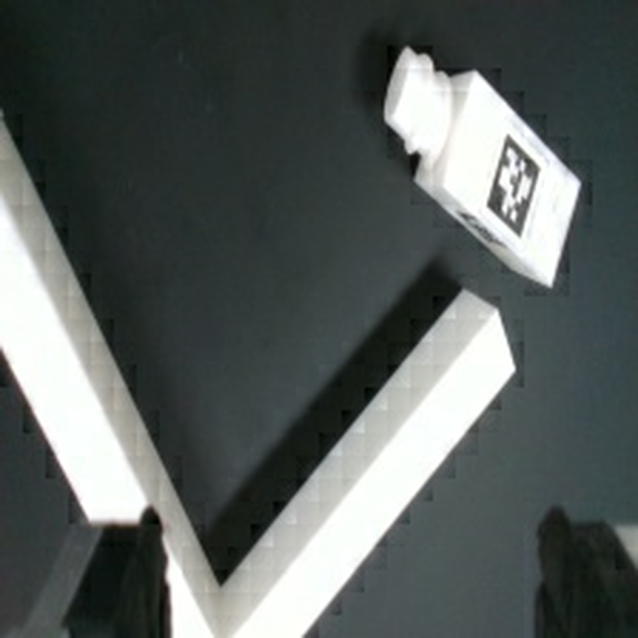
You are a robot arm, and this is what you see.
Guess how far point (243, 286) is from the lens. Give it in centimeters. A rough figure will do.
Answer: ~21 centimetres.
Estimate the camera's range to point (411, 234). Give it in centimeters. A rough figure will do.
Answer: ~22 centimetres.
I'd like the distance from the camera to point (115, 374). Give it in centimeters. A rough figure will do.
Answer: ~19 centimetres.
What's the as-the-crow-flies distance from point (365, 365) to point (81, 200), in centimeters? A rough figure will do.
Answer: ~13 centimetres.
